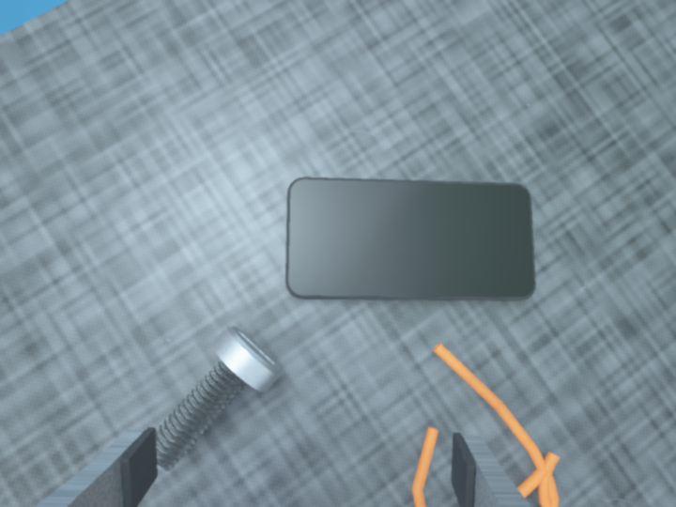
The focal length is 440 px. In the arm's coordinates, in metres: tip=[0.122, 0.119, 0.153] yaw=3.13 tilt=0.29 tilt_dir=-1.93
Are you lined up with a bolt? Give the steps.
Bolt: at (215, 393)
Going straight down, the gripper lands at: (303, 374)
Offset right in the image: about -0.044 m
Offset up in the image: about -0.006 m
Image right, in the arm's axes = (cos(yaw), sin(yaw)) = (cos(3.13), sin(3.13)) = (-1.000, 0.012)
Image up, in the arm's axes = (-sin(yaw), cos(yaw)) = (-0.012, -1.000)
Move = offset right * image right + offset up * image up = -0.044 * (-1.000, 0.012) + (-0.006) * (-0.012, -1.000) = (0.044, 0.005) m
Goal = tip + move = (0.122, 0.119) + (0.044, 0.005) = (0.166, 0.124) m
Length of the move = sqrt(0.044^2 + 0.005^2) = 0.044 m
Lined up (within 0.02 m)? 0.044 >= 0.02, so no
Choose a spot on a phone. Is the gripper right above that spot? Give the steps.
Phone: at (408, 239)
Going straight down, the gripper lands at: (303, 374)
Offset right in the image: about 0.060 m
Offset up in the image: about 0.078 m
Image right, in the arm's axes = (cos(yaw), sin(yaw)) = (cos(3.13), sin(3.13)) = (-1.000, 0.012)
Image up, in the arm's axes = (-sin(yaw), cos(yaw)) = (-0.012, -1.000)
Move = offset right * image right + offset up * image up = 0.060 * (-1.000, 0.012) + 0.078 * (-0.012, -1.000) = (-0.061, -0.077) m
Goal = tip + move = (0.122, 0.119) + (-0.061, -0.077) = (0.061, 0.042) m
Length of the move = sqrt((-0.061)^2 + (-0.077)^2) = 0.098 m
Lined up (within 0.02 m)? 0.098 >= 0.02, so no
